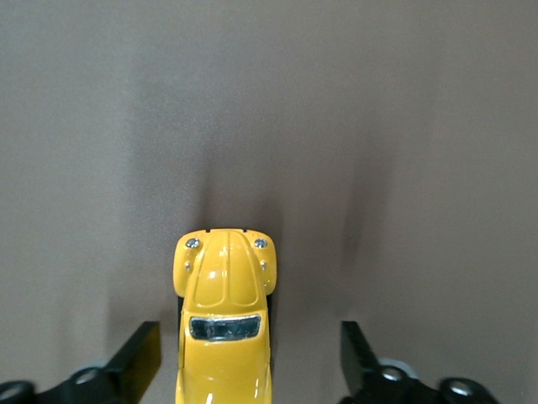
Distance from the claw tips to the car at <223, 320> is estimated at 4.2 cm.
